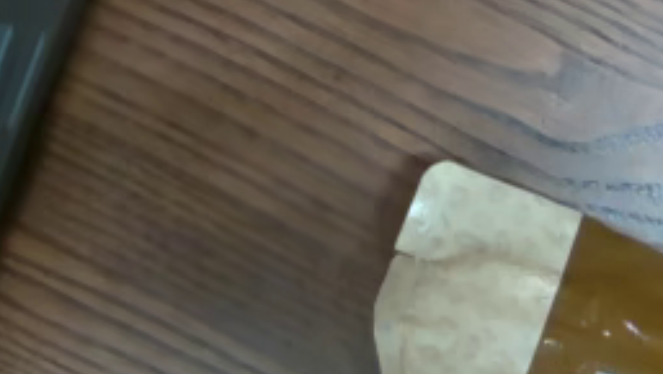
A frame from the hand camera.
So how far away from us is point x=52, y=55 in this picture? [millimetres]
222 mm

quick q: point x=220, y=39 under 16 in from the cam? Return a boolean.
true

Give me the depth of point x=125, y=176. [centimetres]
25.9 cm

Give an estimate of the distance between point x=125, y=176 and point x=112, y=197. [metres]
0.008 m

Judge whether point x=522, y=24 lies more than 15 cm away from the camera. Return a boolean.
true

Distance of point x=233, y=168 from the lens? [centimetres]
25.5 cm

